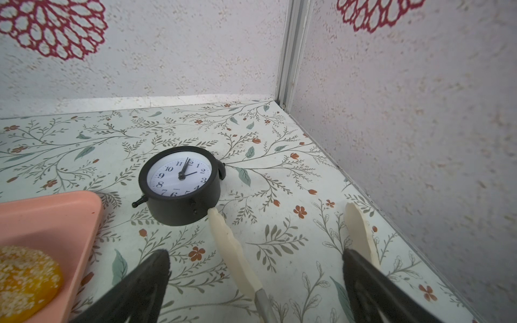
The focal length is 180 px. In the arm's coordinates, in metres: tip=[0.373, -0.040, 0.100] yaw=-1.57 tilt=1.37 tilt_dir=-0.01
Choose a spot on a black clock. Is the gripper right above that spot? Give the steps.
Black clock: pixel (182, 179)
Spot straight below the gripper: (249, 314)
Error right in the picture: about -0.083 m
Error up in the picture: about 0.111 m
Picture right, in the arm's axes = (cos(yaw), sin(yaw)) = (cos(-1.57), sin(-1.57)) = (0.001, -1.000)
Picture up, in the arm's axes = (-sin(yaw), cos(yaw)) = (1.000, 0.001)
Move = error right * picture right + error up * picture up = -0.083 * (0.001, -1.000) + 0.111 * (1.000, 0.001) = (0.111, 0.083) m
New position = tip + move = (0.373, -0.040) + (0.111, 0.083) = (0.484, 0.043) m
Distance to move = sqrt(0.111^2 + 0.083^2) = 0.139 m
Lined up (within 0.02 m)? 0.139 >= 0.02, so no
